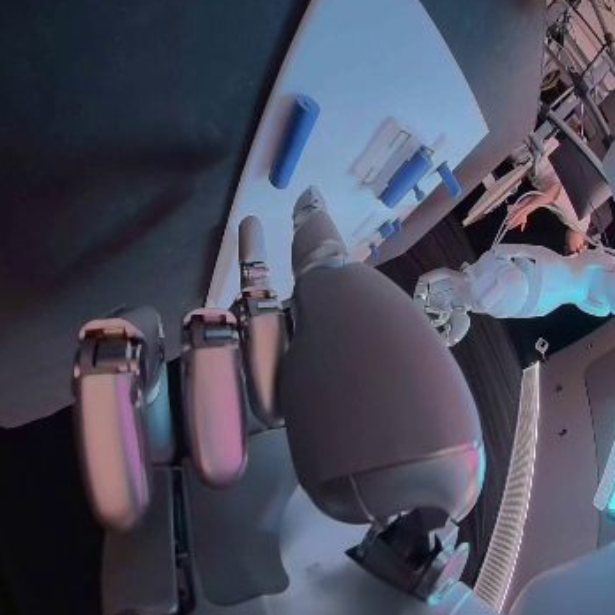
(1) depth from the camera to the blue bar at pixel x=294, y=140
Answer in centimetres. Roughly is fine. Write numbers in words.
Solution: Twelve centimetres
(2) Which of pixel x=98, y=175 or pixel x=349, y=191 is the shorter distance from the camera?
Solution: Pixel x=98, y=175
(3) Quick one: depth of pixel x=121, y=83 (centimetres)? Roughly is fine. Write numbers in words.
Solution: Six centimetres
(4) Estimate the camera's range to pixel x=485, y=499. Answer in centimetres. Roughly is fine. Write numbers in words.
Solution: One hundred twenty-one centimetres
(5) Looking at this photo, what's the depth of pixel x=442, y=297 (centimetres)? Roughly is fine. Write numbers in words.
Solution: Forty-one centimetres
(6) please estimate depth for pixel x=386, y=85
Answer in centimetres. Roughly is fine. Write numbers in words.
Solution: Thirteen centimetres
